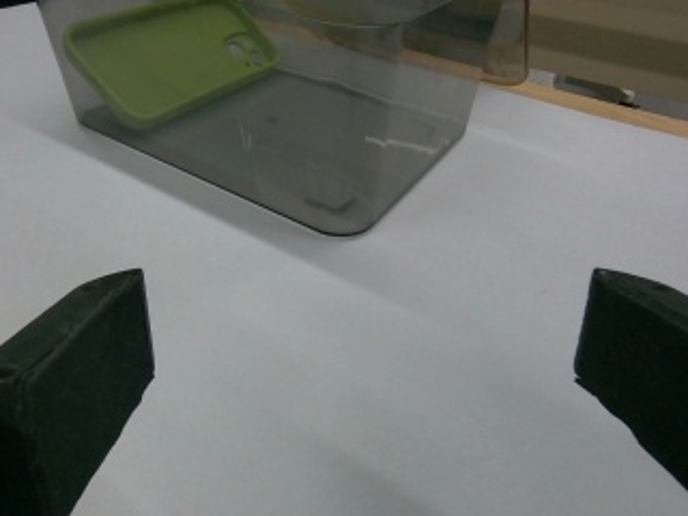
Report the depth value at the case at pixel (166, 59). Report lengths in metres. About 0.218 m.
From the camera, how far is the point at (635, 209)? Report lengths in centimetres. The depth is 26.9 cm.
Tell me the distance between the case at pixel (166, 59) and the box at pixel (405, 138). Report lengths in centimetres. About 12.0 cm apart.
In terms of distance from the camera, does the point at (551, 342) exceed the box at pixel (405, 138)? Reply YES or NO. NO
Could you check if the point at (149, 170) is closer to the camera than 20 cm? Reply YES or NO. NO
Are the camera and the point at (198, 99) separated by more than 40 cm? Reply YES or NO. NO
